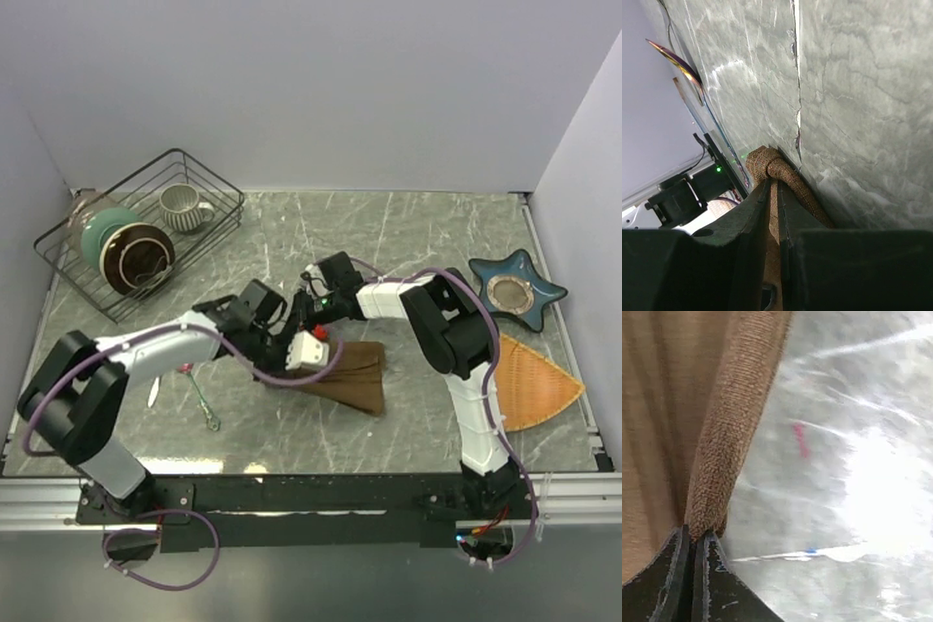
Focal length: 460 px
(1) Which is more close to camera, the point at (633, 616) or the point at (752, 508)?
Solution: The point at (633, 616).
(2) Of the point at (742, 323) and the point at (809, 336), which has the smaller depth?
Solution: The point at (742, 323).
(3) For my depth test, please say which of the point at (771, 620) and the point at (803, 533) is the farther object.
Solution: The point at (803, 533).
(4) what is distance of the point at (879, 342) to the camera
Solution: 184mm.
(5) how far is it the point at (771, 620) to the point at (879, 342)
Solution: 134mm.
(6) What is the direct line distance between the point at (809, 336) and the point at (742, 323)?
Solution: 60mm.
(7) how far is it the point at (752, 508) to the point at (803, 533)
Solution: 23mm.
